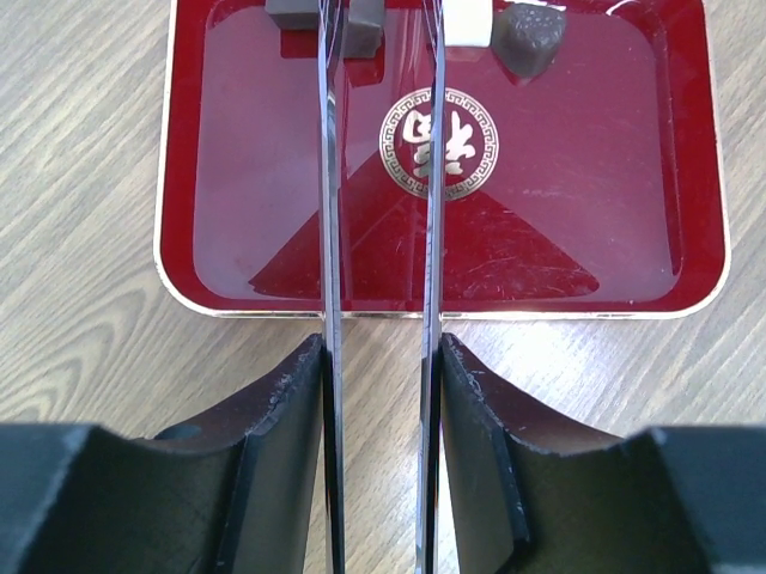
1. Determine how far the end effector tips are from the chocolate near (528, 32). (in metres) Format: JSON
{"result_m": 0.158}
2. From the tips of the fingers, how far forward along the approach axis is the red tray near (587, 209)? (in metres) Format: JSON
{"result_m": 0.083}
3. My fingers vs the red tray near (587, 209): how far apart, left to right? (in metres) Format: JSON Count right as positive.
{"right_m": 0.096}
